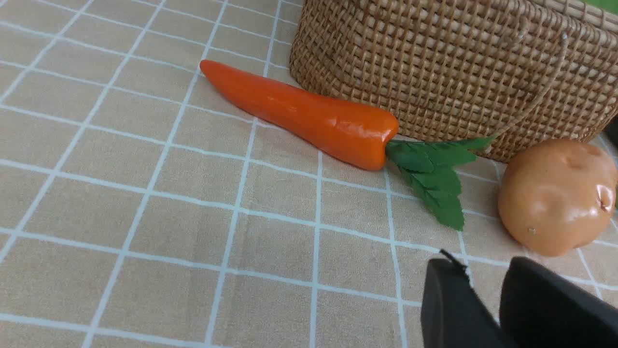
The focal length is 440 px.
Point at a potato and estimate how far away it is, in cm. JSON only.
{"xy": [555, 195], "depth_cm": 27.1}
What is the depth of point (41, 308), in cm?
18.4
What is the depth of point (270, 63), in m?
0.38
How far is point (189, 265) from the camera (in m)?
0.22
